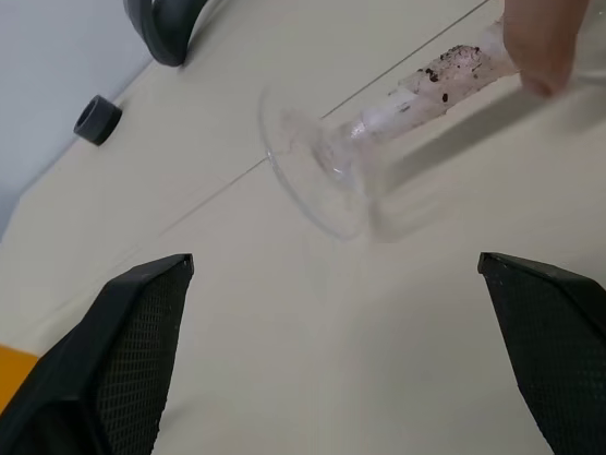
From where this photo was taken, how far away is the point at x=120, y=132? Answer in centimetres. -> 55.7 cm.
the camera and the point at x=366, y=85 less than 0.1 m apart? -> No.
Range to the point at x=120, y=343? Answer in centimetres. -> 6.2 cm.
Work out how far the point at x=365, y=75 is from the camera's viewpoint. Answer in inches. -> 10.2 in.
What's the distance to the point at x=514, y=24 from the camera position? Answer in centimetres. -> 12.8 cm.
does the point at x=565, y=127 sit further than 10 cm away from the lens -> Yes.
